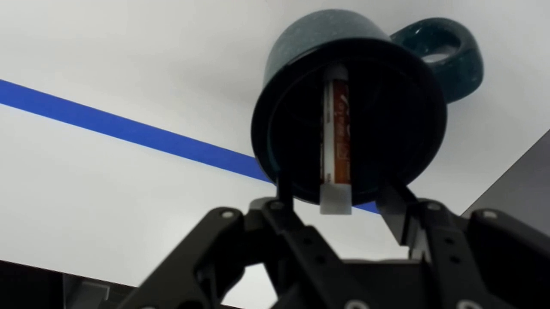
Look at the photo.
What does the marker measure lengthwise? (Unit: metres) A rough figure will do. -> roughly 0.09 metres
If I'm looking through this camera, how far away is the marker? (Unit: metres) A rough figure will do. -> roughly 0.19 metres
